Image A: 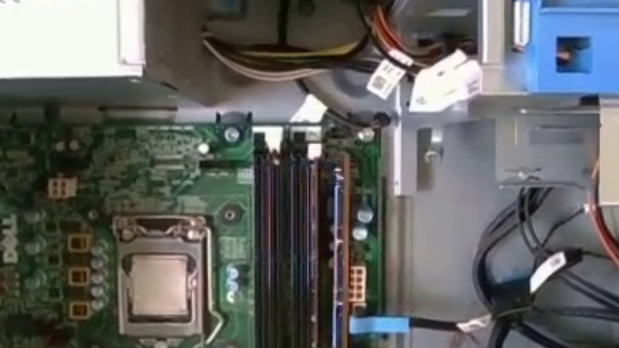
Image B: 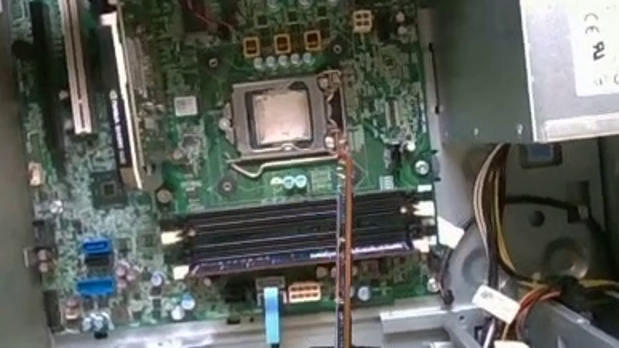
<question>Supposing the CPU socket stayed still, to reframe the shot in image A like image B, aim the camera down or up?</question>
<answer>down</answer>
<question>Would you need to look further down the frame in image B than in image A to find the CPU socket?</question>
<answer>no</answer>
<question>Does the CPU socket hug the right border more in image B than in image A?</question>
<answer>yes</answer>
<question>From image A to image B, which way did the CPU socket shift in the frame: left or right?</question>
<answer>right</answer>
